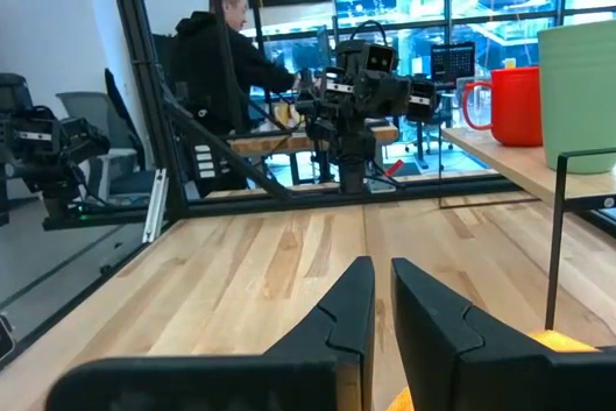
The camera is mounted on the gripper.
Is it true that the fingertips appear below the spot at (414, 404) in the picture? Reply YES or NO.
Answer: NO.
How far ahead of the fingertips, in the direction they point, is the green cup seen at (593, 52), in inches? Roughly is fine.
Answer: 9 in from the fingertips.
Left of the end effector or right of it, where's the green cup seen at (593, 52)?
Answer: That's right.
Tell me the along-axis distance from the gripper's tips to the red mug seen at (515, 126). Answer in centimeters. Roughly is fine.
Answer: 36 cm or so.
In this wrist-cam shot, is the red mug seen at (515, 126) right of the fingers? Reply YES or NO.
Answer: YES
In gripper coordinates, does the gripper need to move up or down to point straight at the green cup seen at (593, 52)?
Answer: The gripper should go up.
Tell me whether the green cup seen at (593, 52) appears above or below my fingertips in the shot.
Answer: The green cup seen at (593, 52) appears above the fingertips in the shot.
